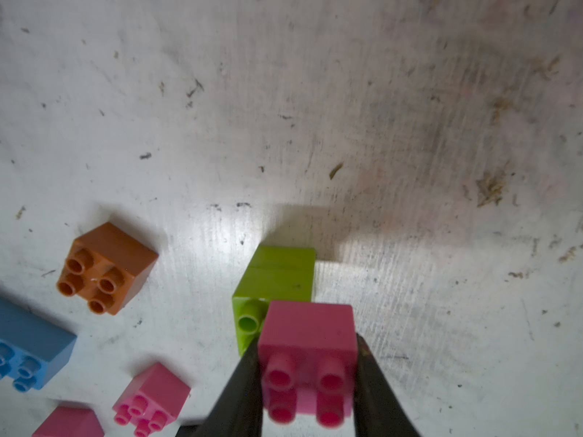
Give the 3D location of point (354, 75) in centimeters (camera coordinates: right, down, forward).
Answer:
(2.7, -5.7, 10.1)

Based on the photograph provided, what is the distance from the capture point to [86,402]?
0.652ft

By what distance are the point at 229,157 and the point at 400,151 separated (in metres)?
0.081

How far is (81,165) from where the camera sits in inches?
5.14

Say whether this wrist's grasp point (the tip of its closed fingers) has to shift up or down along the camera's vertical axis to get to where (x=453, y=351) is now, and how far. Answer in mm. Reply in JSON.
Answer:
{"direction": "down", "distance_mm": 28}

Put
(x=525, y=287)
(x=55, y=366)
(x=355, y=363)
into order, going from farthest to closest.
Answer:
(x=55, y=366) → (x=525, y=287) → (x=355, y=363)

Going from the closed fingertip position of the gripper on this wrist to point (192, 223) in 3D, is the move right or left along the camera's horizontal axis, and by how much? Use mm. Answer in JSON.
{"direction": "left", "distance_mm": 60}

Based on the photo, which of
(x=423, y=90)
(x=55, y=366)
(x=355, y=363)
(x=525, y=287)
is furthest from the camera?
(x=55, y=366)

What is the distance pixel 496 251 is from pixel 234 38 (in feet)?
0.514

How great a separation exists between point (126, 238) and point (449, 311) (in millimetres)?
184

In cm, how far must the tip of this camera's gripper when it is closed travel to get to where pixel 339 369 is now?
2.3

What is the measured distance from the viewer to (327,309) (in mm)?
90

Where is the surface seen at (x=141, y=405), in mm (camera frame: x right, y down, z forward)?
(-94, 110, 164)

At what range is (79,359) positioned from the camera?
7.18 inches

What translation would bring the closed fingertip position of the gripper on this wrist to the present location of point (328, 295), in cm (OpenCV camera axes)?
(1.4, -0.7, 4.5)

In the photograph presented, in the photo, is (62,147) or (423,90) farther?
(62,147)

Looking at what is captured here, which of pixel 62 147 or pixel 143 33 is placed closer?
pixel 143 33

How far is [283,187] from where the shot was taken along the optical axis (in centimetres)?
12.2

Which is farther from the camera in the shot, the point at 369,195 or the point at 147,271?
the point at 147,271

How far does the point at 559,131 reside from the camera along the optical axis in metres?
0.098

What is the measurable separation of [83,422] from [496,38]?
1.106 ft

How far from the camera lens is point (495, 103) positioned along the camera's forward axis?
0.321ft

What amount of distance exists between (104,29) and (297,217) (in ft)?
0.369

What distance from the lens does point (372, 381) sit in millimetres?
72

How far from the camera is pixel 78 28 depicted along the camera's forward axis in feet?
0.357

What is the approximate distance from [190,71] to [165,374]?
17.7cm

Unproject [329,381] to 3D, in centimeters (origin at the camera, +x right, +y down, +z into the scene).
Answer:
(1.2, 4.8, 7.8)
